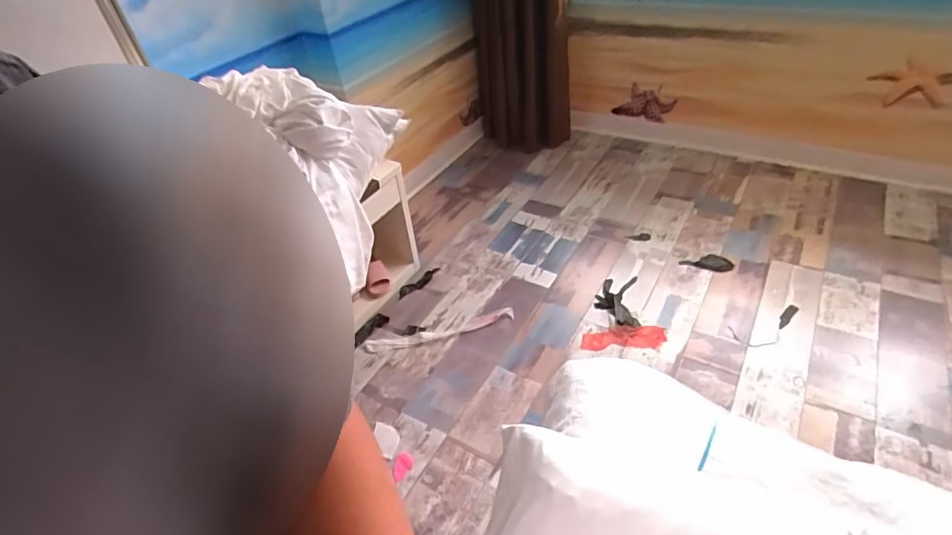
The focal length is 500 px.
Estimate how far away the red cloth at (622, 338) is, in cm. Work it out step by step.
Opposite edges: (581, 340), (666, 337)
Actual span ≈ 27.8 cm
Span in pixels = sqrt((666 - 581)^2 + (340 - 337)^2) = 85 px
Distance = focal length * actual span / span in pixels = 500 * 27.8 / 85 = 163.5 cm
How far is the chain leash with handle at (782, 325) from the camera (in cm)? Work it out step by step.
Opposite edges: (730, 333), (800, 308)
Actual span ≈ 23.8 cm
Span in pixels = sqrt((800 - 730)^2 + (333 - 308)^2) = 74 px
Distance = focal length * actual span / span in pixels = 500 * 23.8 / 74 = 160.8 cm
